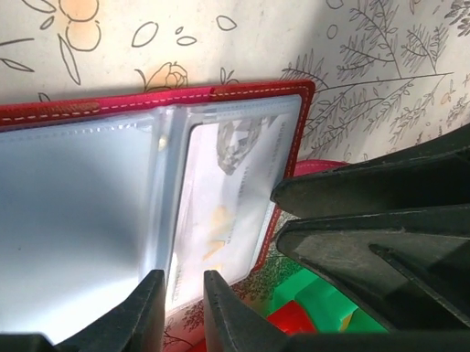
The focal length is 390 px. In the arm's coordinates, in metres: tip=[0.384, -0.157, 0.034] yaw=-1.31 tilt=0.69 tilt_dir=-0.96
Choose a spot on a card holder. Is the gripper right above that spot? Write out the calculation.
Card holder: pixel (82, 203)
Going straight down, the gripper lands at: (166, 255)
Error right in the image ~ -0.029 m
Error up in the image ~ 0.037 m
Image right, in the arm's axes = (cos(yaw), sin(yaw)) = (cos(-1.31), sin(-1.31)) = (0.258, -0.966)
Image up, in the arm's axes = (-sin(yaw), cos(yaw)) = (0.966, 0.258)
Move = error right * image right + error up * image up = -0.029 * (0.258, -0.966) + 0.037 * (0.966, 0.258) = (0.028, 0.038) m
Target = tip + move = (0.384, -0.157) + (0.028, 0.038) = (0.412, -0.119) m
Length of the move = sqrt(0.028**2 + 0.038**2) = 0.047 m
Lined up (within 0.02 m)? 0.047 >= 0.02, so no
